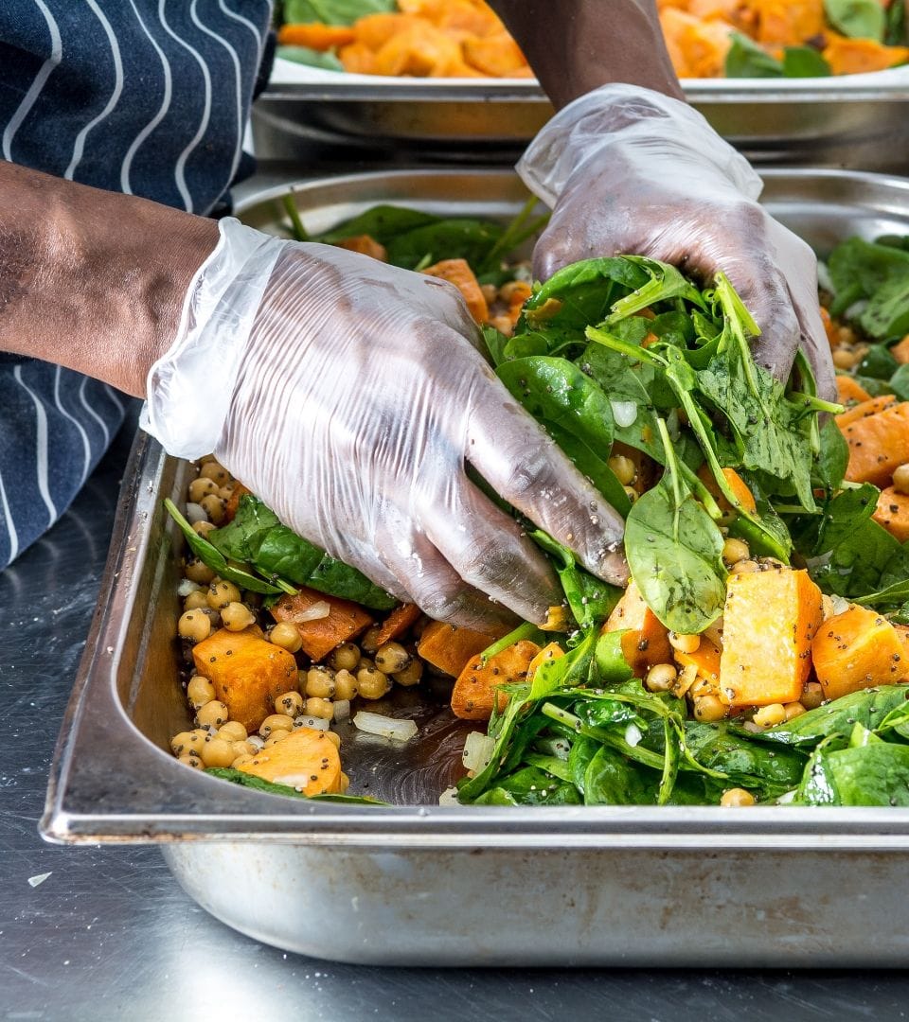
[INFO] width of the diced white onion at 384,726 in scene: 0.8 cm
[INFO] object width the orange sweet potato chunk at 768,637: 2.9 cm
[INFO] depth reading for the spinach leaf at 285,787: 58.4 cm
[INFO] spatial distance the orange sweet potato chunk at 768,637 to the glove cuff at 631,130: 26.9 cm
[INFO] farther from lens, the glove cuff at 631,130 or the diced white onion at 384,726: the glove cuff
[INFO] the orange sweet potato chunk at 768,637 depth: 59.9 cm
